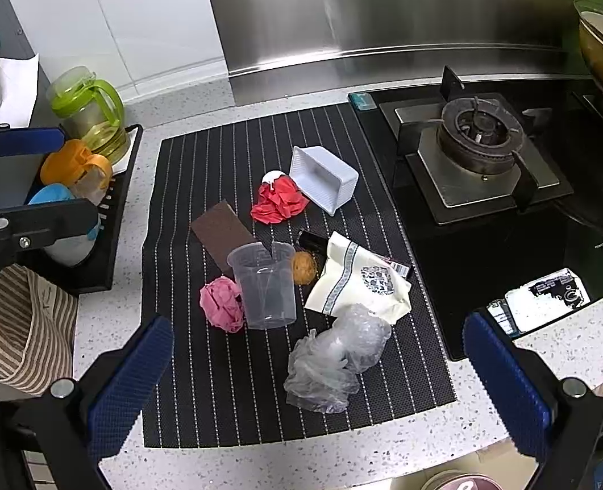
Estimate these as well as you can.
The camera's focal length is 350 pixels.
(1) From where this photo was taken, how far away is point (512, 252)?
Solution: 34 cm
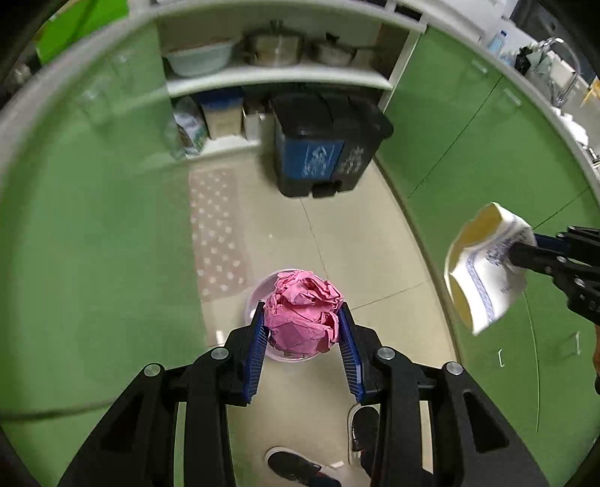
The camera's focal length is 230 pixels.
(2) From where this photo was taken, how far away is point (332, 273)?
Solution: 86 cm
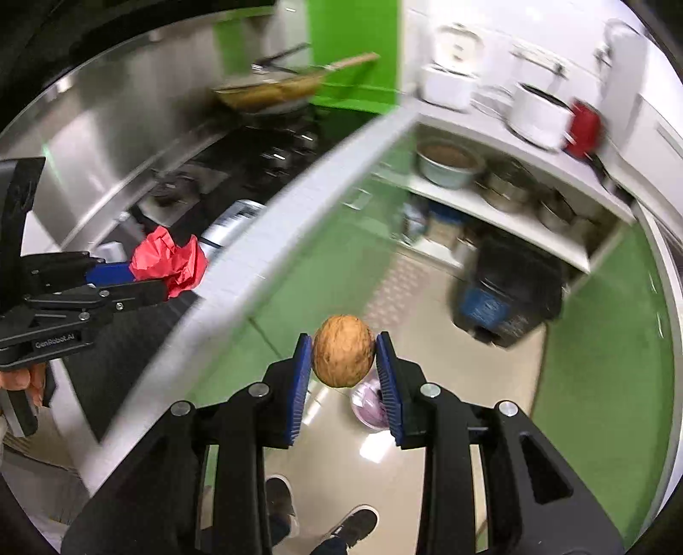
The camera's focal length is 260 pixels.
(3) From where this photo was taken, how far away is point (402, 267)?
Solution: 134 cm
